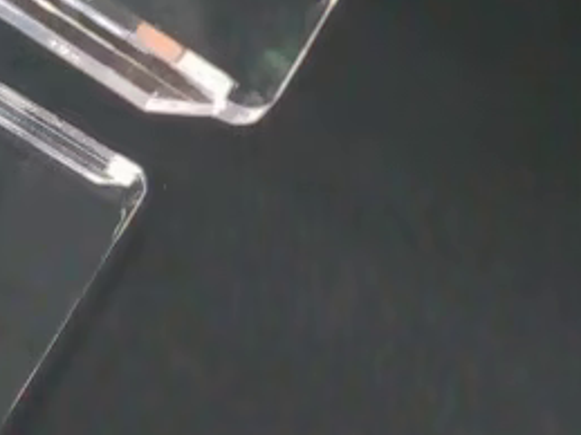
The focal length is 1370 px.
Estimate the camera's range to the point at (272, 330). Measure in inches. 13.9 inches
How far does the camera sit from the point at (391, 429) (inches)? 14.0 inches
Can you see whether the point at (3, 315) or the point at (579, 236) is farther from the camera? the point at (579, 236)
